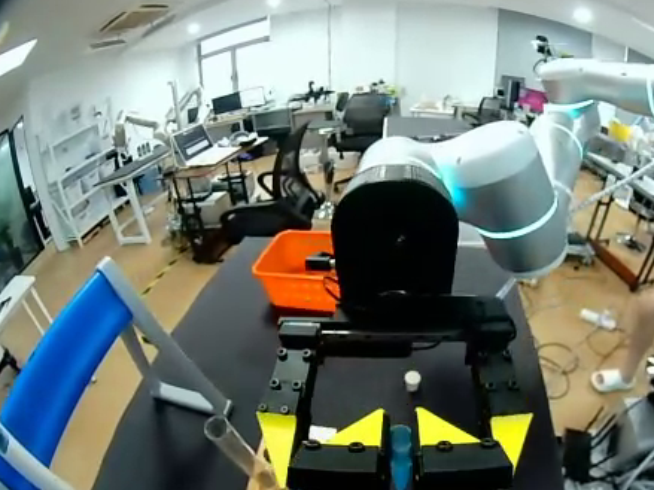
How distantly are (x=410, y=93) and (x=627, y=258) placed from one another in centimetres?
387.0

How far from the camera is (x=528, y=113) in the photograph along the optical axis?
3.58 m

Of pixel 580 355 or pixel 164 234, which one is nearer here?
pixel 580 355

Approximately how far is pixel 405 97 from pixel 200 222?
3.77 metres

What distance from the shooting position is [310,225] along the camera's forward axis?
157.7cm

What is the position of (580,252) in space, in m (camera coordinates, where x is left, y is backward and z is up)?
(-1.793, -1.749, 0.014)

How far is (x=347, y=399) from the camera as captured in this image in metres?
0.41

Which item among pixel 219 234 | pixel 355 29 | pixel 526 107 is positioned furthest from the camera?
pixel 355 29

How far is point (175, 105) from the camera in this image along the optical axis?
8.564 feet

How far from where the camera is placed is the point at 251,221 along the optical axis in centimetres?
148.0

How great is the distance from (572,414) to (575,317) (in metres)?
0.69

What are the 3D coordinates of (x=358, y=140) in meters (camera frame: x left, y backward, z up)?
(-0.264, -2.957, 1.016)

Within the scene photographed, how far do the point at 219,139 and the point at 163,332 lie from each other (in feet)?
18.55

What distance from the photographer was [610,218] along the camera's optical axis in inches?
95.11

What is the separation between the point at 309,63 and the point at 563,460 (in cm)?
571.9

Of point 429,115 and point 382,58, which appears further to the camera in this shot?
point 382,58

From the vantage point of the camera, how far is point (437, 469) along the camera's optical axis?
0.06m

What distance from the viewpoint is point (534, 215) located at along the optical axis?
252 millimetres

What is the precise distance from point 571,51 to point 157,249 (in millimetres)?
6339

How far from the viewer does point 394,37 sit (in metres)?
4.12

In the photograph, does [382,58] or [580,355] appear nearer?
[580,355]

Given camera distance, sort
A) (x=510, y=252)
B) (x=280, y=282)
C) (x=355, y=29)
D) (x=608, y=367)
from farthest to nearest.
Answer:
1. (x=355, y=29)
2. (x=608, y=367)
3. (x=280, y=282)
4. (x=510, y=252)

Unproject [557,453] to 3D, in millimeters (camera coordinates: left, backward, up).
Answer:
(-293, -264, -271)
